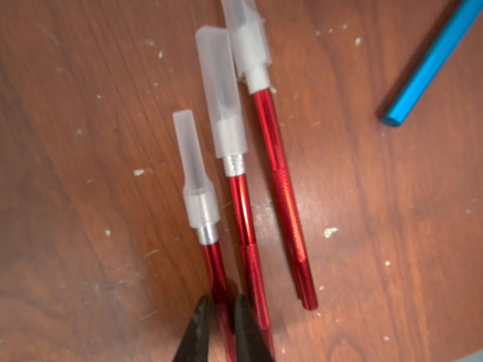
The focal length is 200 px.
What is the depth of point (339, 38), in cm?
8.4
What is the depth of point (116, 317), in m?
0.096
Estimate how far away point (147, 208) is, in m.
0.088
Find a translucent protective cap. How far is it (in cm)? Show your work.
Position in the image: (213, 44)
Edges: (205, 93), (237, 87)
Size in pixels = sqrt((237 - 205)**2 + (93 - 87)**2) = 33 px
Physical size ~ 1.3 cm
Depth = focal length * physical size / size in pixels = 200 * 1.3 / 33 = 7.9 cm
